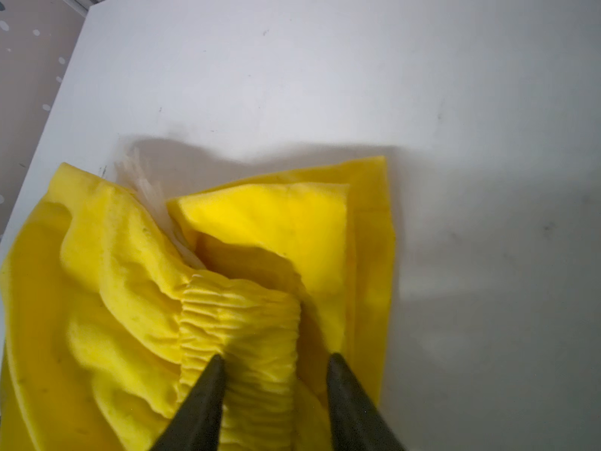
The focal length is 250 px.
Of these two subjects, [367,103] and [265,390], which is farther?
[367,103]

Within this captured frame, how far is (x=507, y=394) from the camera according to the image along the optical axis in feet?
0.30

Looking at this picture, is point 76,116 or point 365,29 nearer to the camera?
point 365,29

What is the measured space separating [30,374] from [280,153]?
173mm

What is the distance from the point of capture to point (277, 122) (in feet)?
0.50

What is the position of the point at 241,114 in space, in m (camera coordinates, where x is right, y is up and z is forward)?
(-0.041, 0.070, 0.168)

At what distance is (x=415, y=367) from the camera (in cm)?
10.3

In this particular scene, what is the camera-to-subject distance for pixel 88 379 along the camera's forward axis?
0.12 m

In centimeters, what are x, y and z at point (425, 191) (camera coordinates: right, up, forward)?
(5.2, 1.4, 11.3)

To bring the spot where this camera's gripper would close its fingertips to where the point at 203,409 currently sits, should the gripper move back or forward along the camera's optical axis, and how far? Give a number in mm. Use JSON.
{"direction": "back", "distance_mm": 35}

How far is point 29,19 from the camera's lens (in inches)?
13.64

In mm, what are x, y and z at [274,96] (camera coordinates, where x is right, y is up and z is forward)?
(-17, 76, 158)

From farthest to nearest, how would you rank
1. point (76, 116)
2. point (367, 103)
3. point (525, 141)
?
point (76, 116), point (367, 103), point (525, 141)

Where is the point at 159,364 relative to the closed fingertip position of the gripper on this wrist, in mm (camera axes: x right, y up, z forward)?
(-55, -11, 17)

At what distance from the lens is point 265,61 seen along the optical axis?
0.17 metres

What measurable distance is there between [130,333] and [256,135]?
4.92 inches

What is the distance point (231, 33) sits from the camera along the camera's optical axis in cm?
19.0

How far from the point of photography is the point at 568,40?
0.10 meters

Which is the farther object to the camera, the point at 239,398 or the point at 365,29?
the point at 365,29

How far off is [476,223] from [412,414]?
2.81 inches

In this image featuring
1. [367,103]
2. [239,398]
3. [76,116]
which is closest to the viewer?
[239,398]

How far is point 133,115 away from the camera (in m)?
0.23

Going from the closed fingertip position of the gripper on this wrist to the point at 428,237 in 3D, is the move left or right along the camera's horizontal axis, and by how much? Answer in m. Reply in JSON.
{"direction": "right", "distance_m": 0.062}

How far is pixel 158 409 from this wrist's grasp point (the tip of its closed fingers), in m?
0.06

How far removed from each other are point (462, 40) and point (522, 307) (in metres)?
0.10

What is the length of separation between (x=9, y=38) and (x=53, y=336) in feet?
1.58

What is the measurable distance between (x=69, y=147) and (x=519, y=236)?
0.43 meters
